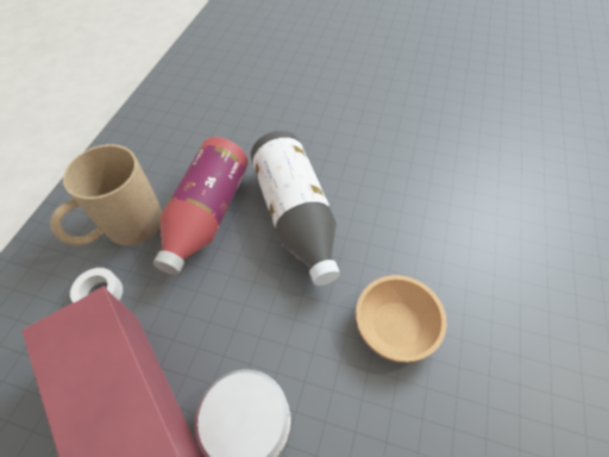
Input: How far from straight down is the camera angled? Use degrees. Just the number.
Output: 33
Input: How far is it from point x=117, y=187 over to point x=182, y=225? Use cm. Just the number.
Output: 13.2
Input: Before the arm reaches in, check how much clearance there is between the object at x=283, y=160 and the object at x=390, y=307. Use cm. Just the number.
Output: 3.1
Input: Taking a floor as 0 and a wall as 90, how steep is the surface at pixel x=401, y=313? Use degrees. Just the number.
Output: 0
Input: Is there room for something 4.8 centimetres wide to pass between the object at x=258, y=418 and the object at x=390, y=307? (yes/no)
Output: Yes
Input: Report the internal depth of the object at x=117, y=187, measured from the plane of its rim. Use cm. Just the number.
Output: 9.7
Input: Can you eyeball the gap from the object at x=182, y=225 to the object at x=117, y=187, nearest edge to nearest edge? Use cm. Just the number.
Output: 1.7
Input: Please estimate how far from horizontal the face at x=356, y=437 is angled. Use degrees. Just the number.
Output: 0
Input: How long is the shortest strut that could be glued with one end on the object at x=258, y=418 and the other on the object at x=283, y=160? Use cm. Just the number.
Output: 10.6
